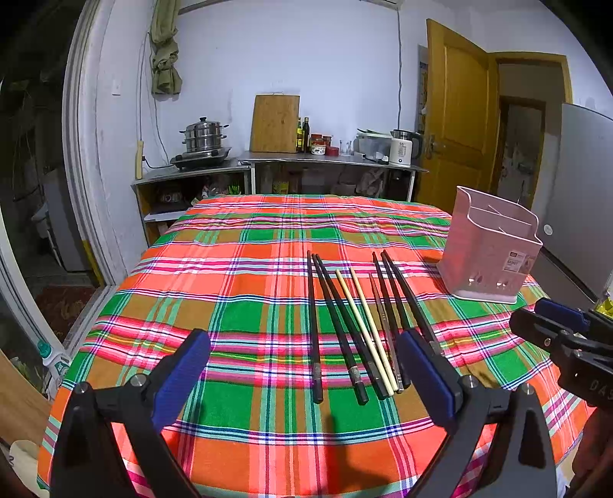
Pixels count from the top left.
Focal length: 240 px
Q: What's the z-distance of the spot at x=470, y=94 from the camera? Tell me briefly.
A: Looking through the camera, the spot at x=470, y=94 is about 107.7 centimeters away.
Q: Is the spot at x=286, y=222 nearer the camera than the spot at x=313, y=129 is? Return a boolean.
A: true
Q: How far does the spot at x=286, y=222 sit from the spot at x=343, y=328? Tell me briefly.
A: The Euclidean distance from the spot at x=343, y=328 to the spot at x=286, y=222 measures 27.4 centimeters.
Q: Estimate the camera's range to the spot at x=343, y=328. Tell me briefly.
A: From where the picture was taken, the spot at x=343, y=328 is about 23.9 centimeters away.
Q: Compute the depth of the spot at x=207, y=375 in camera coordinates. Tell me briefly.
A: The distance between the lens and the spot at x=207, y=375 is 18.2 centimeters.
